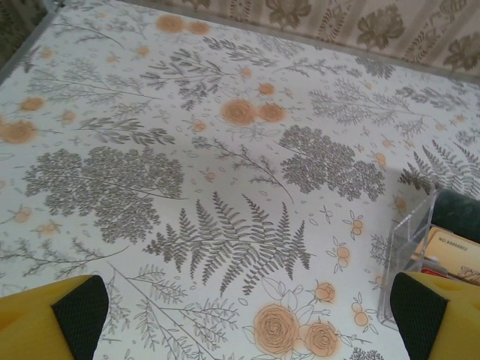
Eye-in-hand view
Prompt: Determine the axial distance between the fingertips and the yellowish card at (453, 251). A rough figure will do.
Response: About 12 cm

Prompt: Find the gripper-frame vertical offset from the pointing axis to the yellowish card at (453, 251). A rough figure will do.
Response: Down 9 cm

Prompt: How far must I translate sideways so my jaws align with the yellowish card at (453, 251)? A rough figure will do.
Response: Right 17 cm

